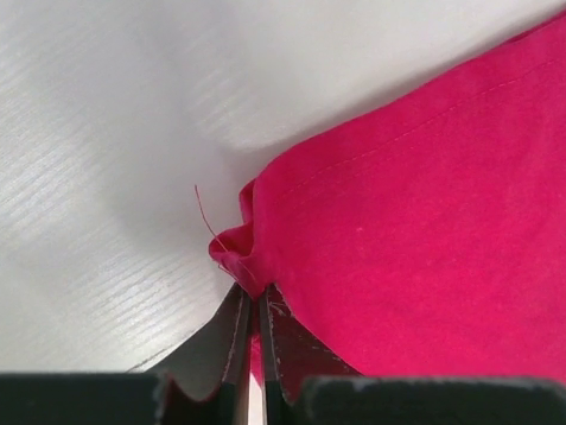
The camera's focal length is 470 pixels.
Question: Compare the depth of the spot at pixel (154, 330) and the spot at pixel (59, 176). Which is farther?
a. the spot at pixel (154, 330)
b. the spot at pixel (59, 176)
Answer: a.

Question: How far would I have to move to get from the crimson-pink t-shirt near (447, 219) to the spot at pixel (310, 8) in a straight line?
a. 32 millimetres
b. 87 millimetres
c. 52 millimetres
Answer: b.

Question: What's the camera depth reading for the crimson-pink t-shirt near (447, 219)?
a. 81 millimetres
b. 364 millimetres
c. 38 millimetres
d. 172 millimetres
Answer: d.

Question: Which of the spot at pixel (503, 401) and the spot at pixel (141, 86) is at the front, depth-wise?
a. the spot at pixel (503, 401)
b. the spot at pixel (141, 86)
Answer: a.

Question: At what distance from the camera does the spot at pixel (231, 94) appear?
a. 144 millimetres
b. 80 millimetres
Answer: a.

